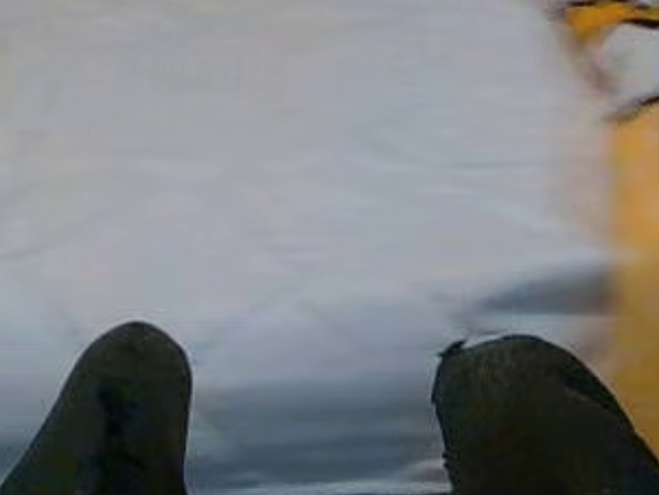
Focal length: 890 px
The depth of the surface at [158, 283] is 43.6 cm.
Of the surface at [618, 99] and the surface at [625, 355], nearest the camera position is the surface at [625, 355].
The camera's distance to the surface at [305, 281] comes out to 42.7 cm.
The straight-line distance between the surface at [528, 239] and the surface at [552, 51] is 19.6 cm.
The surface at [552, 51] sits 57.7 cm from the camera.
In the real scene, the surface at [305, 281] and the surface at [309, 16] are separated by 31.5 cm, point to point.
